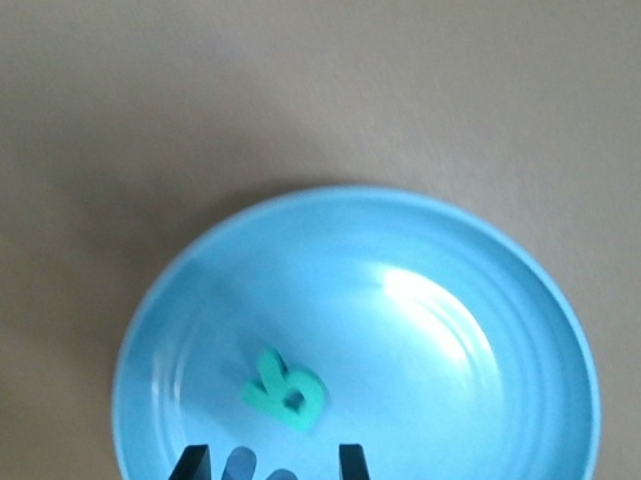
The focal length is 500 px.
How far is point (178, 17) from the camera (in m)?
0.198
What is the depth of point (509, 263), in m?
0.193
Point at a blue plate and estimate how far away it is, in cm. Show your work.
Pixel: (447, 349)
Opposite edges: (132, 324), (597, 388)
Size in the image = √((597 − 132)² + (388 − 324)²) = 469 px
Actual size ≈ 18.4 cm
Distance = focal length × actual size ÷ size in the image = 500 × 18.4 ÷ 469 = 19.6 cm
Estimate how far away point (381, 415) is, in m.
0.219
